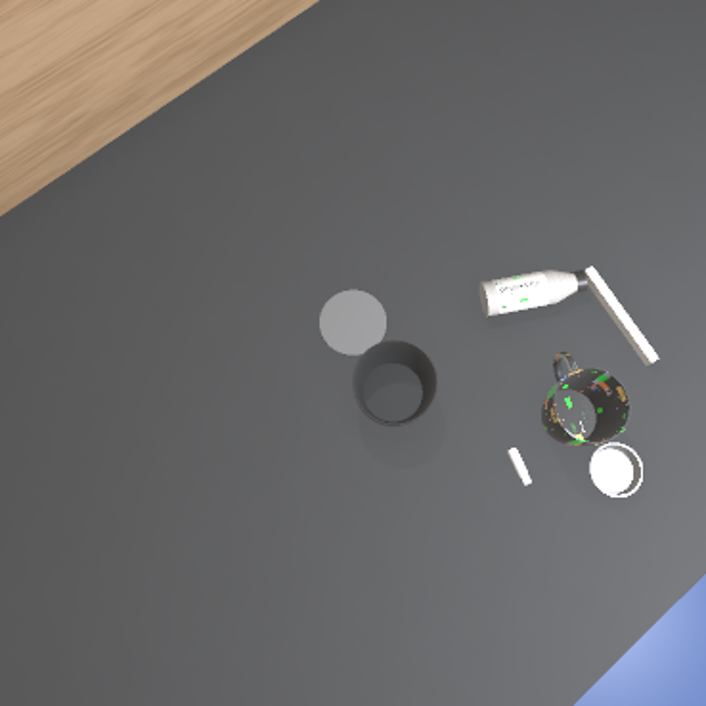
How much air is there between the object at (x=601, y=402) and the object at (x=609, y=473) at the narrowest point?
approximately 1.2 cm

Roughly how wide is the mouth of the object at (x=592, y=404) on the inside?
approximately 8.8 cm

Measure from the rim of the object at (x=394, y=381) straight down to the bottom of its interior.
approximately 7.8 cm

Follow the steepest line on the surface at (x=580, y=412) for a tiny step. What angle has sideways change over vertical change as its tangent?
approximately 89°

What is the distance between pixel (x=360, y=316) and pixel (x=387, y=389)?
approximately 10.6 cm

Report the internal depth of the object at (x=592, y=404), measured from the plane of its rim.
approximately 10.3 cm

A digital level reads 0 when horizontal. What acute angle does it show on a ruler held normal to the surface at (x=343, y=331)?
approximately 90°

